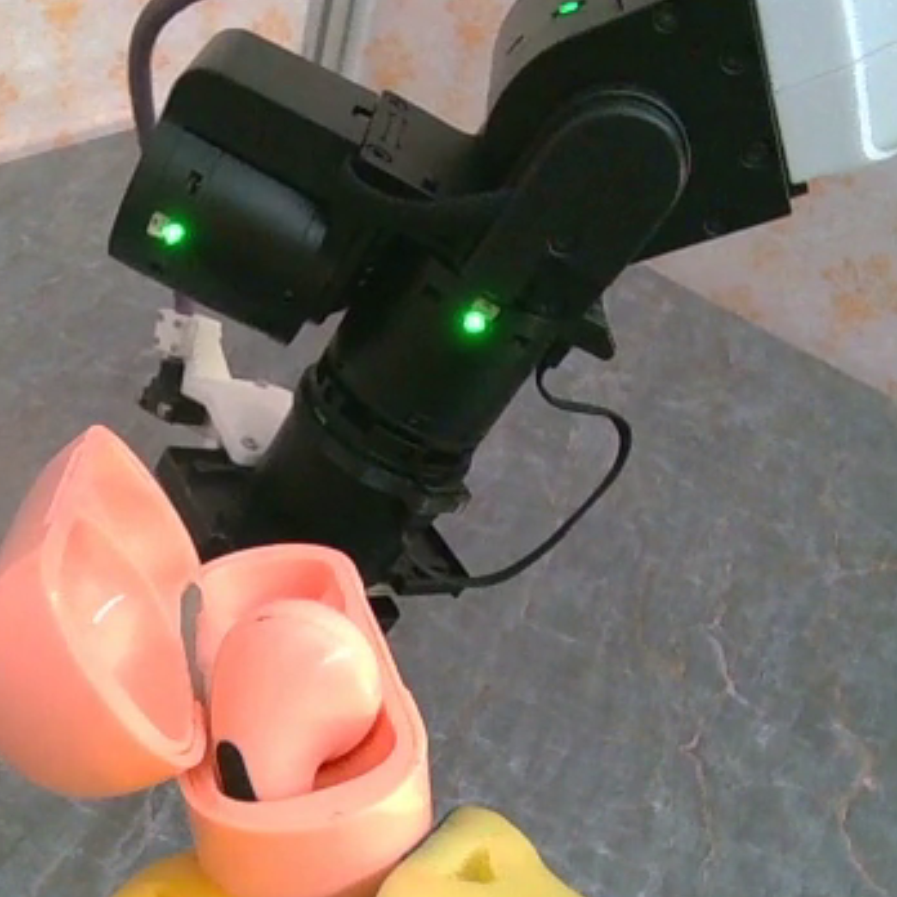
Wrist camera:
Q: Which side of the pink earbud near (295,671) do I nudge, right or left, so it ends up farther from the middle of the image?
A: right
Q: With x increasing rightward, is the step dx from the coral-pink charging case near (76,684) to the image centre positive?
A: yes
